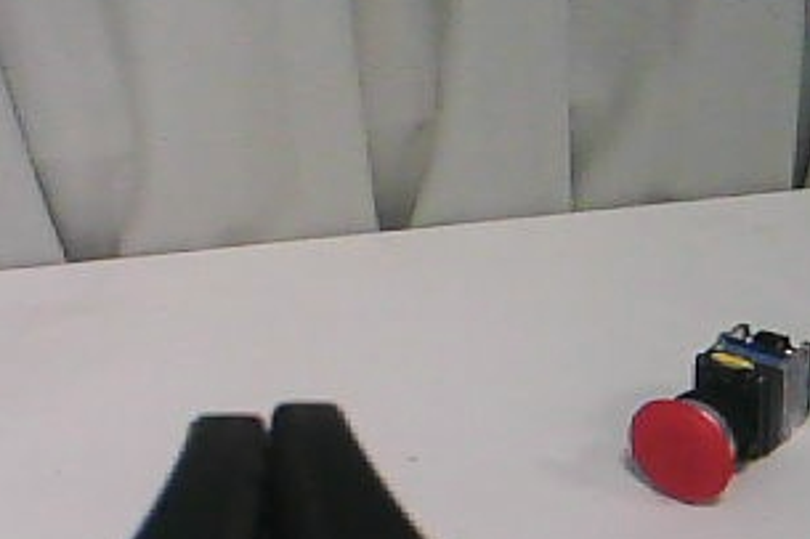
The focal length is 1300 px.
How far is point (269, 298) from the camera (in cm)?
67.2
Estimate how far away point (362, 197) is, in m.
0.72
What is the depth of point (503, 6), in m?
0.65
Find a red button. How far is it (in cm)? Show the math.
Pixel: (681, 442)
Edge pixels: (630, 451), (734, 451)
Size in the image = 734 - 630 = 104 px
Physical size: about 4.0 cm
Distance from the camera = focal length * physical size / size in the image = 1300 * 4.0 / 104 = 50.0 cm
